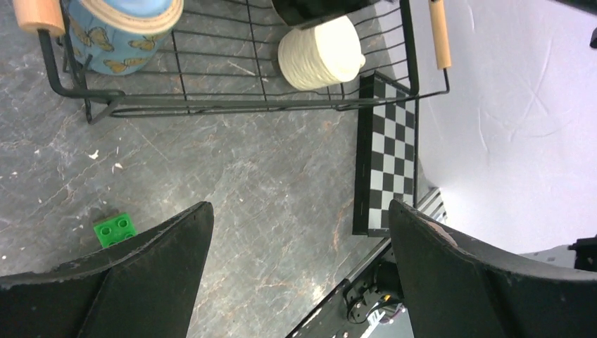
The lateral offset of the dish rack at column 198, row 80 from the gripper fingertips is 13.4 centimeters left.
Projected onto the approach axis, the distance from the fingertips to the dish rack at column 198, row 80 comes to 26.2 centimeters.
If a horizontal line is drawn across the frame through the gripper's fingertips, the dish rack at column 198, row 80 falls above it.
